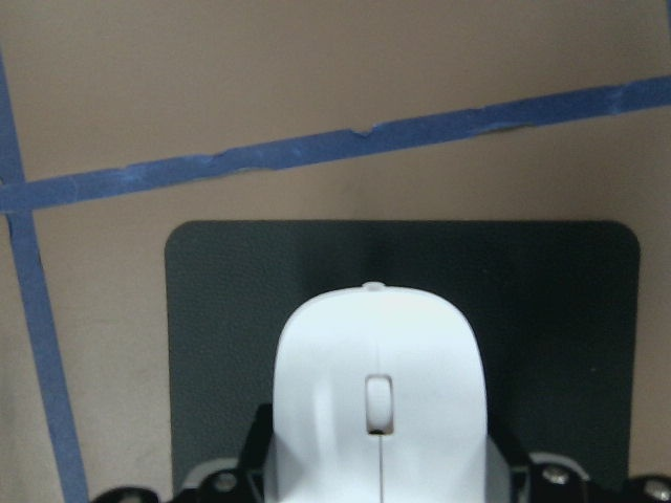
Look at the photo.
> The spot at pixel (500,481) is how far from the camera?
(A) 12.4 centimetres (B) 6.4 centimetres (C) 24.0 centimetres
(A) 12.4 centimetres
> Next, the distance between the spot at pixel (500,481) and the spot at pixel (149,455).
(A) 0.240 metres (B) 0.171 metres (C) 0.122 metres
(C) 0.122 metres
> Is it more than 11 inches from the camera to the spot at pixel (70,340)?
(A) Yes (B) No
(B) No
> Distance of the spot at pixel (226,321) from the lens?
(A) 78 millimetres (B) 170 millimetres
(B) 170 millimetres
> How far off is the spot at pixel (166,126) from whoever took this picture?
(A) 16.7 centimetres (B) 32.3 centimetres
(A) 16.7 centimetres
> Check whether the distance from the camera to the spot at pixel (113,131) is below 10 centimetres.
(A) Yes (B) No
(B) No
